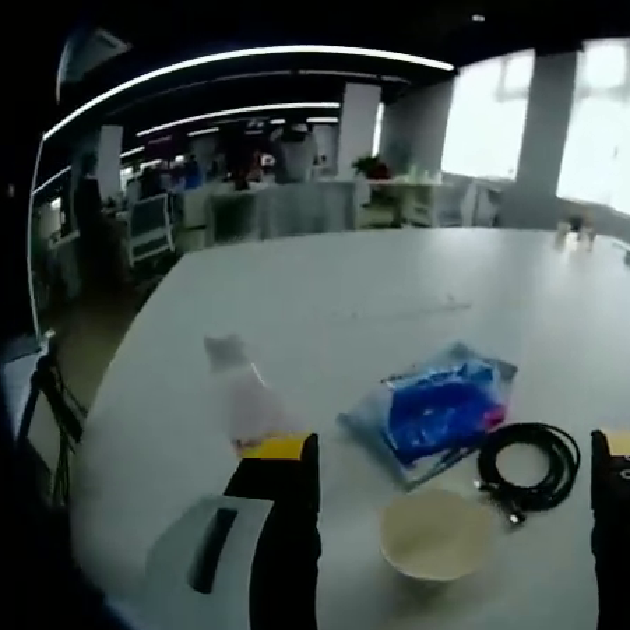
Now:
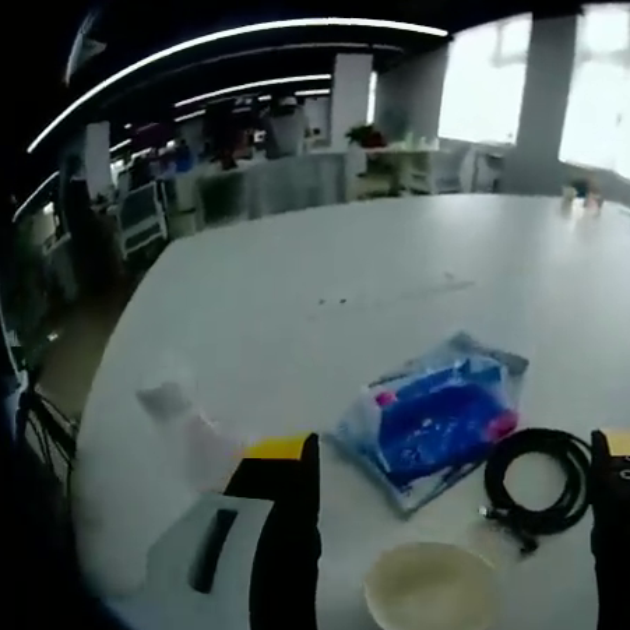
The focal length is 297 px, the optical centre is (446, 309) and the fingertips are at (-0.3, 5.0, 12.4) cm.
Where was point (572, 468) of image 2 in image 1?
[555, 456]
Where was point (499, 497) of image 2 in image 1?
[491, 476]
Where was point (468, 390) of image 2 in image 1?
[465, 388]
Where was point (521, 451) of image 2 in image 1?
[512, 441]
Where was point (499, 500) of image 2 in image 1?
[491, 478]
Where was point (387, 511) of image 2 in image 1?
[394, 484]
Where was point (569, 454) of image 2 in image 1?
[553, 445]
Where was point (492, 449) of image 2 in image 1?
[485, 437]
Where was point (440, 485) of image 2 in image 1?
[440, 464]
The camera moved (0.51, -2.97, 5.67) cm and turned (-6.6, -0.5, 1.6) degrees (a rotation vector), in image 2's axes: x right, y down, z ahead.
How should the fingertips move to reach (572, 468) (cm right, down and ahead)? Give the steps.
Same point in image 1: (555, 456)
Lens distortion: too large to triangulate
Depth ≈ 23.6 cm
Right of the camera ≈ 12.0 cm
Down from the camera ≈ 15.2 cm
Offset = (right, down, depth) - fingertips = (12.0, 15.2, 23.6) - (-0.3, 5.0, 12.4) = (12.3, 10.2, 11.2) cm
Between the fingers? no
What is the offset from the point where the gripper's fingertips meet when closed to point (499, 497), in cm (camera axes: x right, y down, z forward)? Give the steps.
Same point in image 1: (491, 476)
Lens distortion: too large to triangulate
Depth ≈ 21.1 cm
Right of the camera ≈ 4.5 cm
Down from the camera ≈ 15.8 cm
Offset = (right, down, depth) - fingertips = (4.5, 15.8, 21.1) - (-0.3, 5.0, 12.4) = (4.8, 10.8, 8.7) cm
Between the fingers? no
